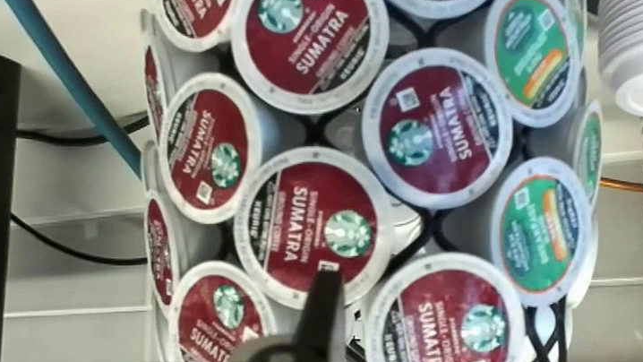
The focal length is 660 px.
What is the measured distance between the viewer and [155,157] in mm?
259

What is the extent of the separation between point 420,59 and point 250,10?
0.057 meters

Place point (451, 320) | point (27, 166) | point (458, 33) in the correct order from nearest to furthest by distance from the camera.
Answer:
point (451, 320)
point (458, 33)
point (27, 166)

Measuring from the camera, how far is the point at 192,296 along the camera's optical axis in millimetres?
227

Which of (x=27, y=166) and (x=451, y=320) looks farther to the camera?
(x=27, y=166)

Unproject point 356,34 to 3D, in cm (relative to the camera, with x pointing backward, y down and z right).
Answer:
(-21.1, -4.6, 1.2)

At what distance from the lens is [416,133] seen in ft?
0.670

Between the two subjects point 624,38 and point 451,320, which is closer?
point 451,320

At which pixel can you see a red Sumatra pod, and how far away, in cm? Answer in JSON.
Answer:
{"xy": [448, 337], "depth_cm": 19.0}

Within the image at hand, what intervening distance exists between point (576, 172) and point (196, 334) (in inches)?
5.69

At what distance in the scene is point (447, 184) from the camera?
0.675 feet

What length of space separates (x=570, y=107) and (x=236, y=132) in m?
0.121

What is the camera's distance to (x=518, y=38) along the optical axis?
0.224 meters

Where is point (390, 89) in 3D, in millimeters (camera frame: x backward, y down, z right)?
(-205, -28, 22)

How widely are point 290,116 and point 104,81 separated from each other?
18.76 inches

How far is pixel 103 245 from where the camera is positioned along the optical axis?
2.410ft

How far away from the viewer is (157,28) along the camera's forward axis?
25.5 cm

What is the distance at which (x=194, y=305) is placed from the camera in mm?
226
